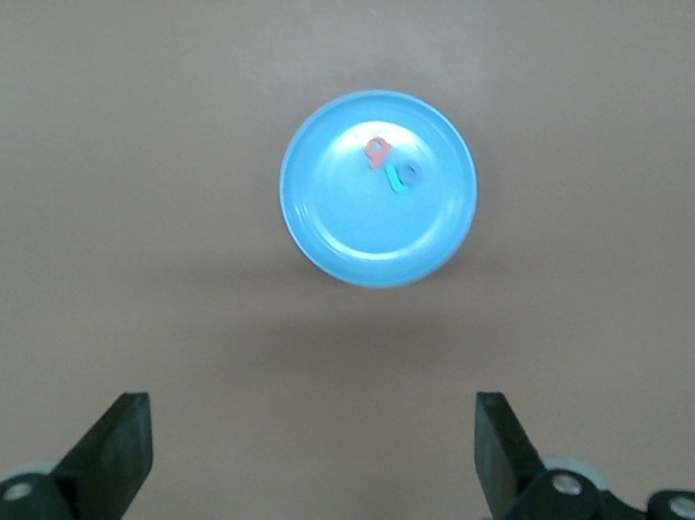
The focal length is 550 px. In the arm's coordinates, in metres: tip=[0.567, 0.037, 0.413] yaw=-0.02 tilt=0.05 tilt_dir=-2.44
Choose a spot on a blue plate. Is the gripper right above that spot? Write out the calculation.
Blue plate: pixel (346, 233)
Spot straight below the gripper: (355, 208)
Error right in the image ≈ -0.009 m
Error up in the image ≈ -0.026 m
Image right, in the arm's axes = (cos(yaw), sin(yaw)) = (cos(-0.02), sin(-0.02)) = (1.000, -0.020)
Image up, in the arm's axes = (-sin(yaw), cos(yaw)) = (0.020, 1.000)
Move = error right · image right + error up · image up = -0.009 · (1.000, -0.020) + (-0.026) · (0.020, 1.000) = (-0.010, -0.026) m
Target = tip + move = (0.567, 0.037) + (-0.010, -0.026) = (0.557, 0.011) m
Distance to move = √((-0.010)² + (-0.026)²) = 0.028 m
Lined up (within 0.02 m)? 0.028 ≥ 0.02, so no
